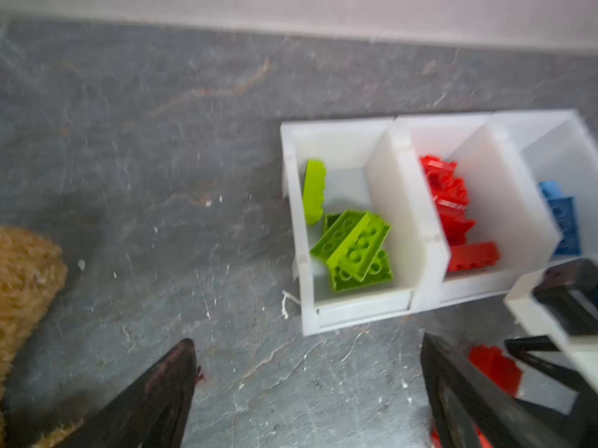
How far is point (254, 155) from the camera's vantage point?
0.31 m

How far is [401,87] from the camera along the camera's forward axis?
14.64 inches

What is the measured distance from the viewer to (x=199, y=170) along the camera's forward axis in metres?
0.30

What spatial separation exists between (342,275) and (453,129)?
193 mm

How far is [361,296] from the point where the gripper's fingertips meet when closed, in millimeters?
146

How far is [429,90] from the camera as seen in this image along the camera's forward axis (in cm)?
37.6

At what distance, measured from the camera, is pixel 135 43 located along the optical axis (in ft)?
1.16

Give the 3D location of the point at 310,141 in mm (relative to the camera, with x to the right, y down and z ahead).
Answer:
(12, -79, 253)

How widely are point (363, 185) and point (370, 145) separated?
0.05m

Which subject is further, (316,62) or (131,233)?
(316,62)

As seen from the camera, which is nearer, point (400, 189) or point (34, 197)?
point (400, 189)

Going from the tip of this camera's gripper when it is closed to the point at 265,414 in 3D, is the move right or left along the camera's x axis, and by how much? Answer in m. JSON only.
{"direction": "left", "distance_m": 0.034}

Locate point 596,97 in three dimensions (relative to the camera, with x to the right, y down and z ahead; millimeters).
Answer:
(537, -213, 415)

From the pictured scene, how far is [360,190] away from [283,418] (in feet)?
0.77

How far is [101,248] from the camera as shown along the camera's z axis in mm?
267

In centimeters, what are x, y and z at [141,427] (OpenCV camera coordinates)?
(-4.2, 5.2, 7.2)

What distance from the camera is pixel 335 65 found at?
1.224 feet

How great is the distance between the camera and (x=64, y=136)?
0.30m

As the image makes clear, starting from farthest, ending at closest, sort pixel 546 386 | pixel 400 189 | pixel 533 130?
pixel 533 130
pixel 546 386
pixel 400 189

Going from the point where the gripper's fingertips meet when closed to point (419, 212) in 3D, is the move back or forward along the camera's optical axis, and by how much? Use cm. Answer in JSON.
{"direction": "forward", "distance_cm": 12.3}

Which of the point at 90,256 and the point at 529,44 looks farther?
the point at 529,44

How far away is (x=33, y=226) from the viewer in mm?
269

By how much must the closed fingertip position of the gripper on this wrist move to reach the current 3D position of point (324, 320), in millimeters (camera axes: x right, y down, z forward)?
(18, 34, 132)

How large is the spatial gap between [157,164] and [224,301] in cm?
16.9

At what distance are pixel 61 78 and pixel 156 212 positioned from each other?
0.716ft

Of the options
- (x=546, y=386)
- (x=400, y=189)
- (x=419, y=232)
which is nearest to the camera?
(x=419, y=232)

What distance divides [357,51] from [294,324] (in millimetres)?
389
